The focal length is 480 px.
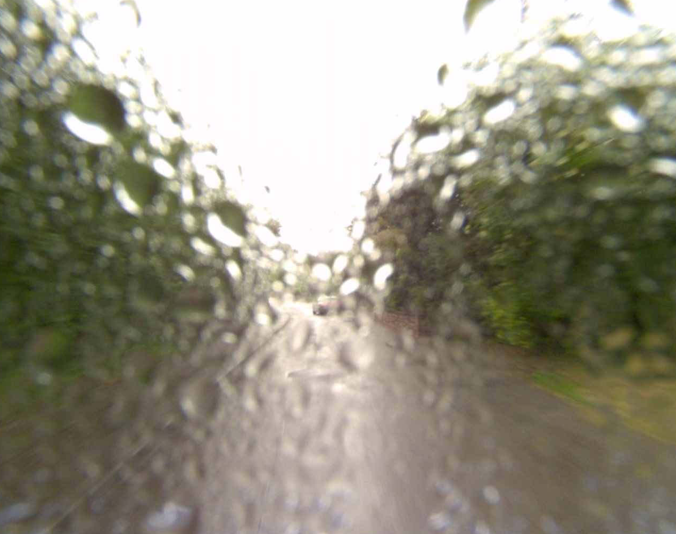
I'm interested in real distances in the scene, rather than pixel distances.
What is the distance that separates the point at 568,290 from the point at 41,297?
7734 mm

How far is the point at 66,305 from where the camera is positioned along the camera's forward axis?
716 centimetres

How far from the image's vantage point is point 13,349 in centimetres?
661

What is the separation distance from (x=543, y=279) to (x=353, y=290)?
107 ft

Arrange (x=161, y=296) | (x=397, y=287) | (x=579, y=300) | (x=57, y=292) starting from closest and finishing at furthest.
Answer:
1. (x=57, y=292)
2. (x=579, y=300)
3. (x=161, y=296)
4. (x=397, y=287)

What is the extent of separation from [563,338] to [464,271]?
3.89 m

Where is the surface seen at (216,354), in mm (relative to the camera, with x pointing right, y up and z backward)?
(-3357, -2410, -13014)

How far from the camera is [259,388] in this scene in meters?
8.71

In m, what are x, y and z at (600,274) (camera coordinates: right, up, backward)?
(3.99, -0.14, -7.67)

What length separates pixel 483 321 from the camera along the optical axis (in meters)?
11.5

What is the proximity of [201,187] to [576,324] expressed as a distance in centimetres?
1597

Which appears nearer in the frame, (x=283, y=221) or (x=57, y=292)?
(x=57, y=292)

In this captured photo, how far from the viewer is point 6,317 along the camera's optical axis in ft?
18.5

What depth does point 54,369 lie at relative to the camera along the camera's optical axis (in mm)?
7124

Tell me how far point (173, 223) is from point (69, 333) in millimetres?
3527

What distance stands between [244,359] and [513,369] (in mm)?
6338

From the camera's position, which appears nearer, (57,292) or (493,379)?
(57,292)

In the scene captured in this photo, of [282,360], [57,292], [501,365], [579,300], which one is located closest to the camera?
[57,292]

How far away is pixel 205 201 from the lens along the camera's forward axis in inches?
747

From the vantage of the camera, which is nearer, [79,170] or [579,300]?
[79,170]

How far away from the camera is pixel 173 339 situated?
12245mm

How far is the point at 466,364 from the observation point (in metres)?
10.8

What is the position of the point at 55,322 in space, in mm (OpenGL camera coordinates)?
(-3738, -737, -6151)
